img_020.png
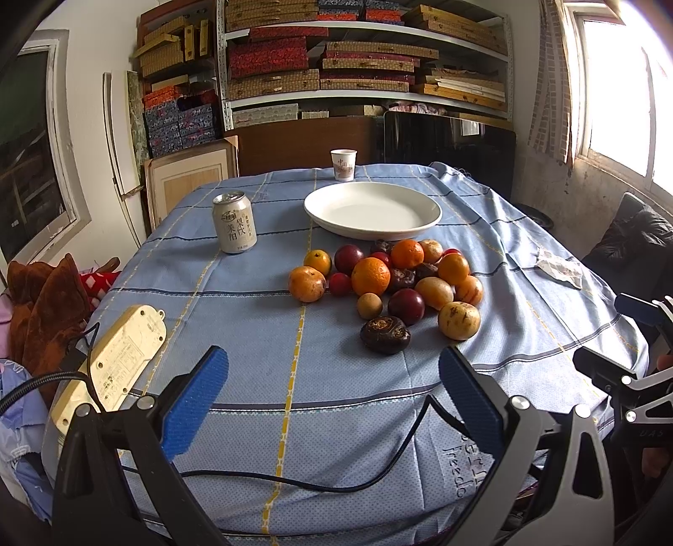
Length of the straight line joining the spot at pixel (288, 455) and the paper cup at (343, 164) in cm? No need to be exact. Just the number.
68
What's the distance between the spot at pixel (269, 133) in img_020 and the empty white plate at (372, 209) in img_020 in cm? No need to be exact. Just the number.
115
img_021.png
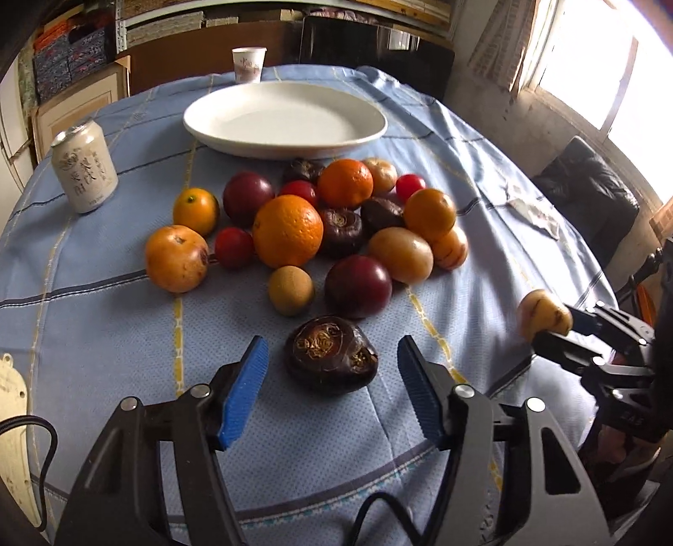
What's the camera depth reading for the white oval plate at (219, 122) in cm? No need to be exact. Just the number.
27
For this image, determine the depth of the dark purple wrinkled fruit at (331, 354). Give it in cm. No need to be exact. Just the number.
12
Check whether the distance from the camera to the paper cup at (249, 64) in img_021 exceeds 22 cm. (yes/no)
Yes.
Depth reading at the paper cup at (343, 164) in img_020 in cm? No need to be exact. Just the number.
66
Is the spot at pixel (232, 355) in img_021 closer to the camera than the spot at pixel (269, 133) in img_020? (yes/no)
Yes.
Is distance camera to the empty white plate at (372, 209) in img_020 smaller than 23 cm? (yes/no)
No.
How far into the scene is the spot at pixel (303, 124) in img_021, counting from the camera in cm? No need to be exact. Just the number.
30
